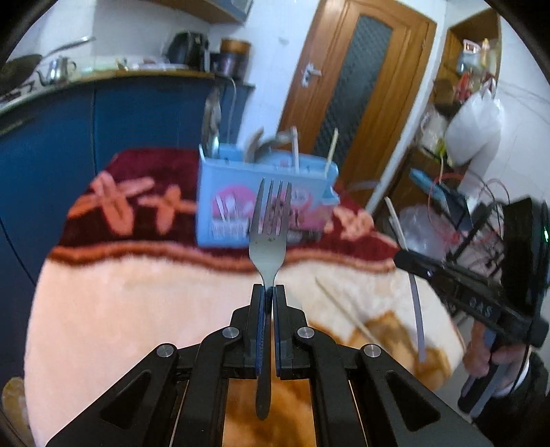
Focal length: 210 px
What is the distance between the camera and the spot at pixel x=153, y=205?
It's roughly 0.279 m from the lens.
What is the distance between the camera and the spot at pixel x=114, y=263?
It's roughly 0.187 m from the lens.
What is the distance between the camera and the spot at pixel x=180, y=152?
It's roughly 0.449 m from the lens.
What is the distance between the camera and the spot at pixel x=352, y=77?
It's roughly 1.057 m from the lens.
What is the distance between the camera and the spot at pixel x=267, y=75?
It's roughly 1.236 m from the lens.
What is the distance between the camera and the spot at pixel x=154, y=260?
It's roughly 0.209 m from the lens.
